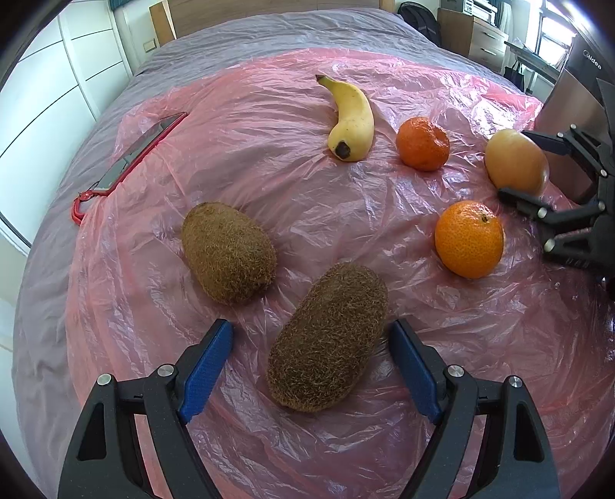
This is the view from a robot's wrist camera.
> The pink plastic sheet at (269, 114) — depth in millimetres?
187 millimetres
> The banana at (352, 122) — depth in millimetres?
152 millimetres
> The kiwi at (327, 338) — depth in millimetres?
89 millimetres
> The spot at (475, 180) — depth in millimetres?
150 millimetres
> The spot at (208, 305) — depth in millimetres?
116 millimetres
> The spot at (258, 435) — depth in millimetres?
81 millimetres
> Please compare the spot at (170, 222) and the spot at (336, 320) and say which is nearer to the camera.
the spot at (336, 320)
